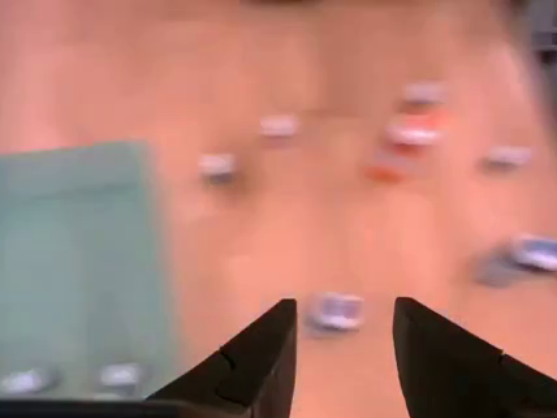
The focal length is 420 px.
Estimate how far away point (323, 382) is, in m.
0.416
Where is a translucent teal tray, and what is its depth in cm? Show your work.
Location: (46, 294)
Edge pixels: (36, 153), (41, 365)
Size in pixels = √((41 − 36)² + (365 − 153)²) = 212 px
Physical size ≈ 19.1 cm
Depth = focal length × physical size / size in pixels = 420 × 19.1 / 212 = 37.8 cm
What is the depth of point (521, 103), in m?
0.586
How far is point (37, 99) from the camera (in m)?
0.456
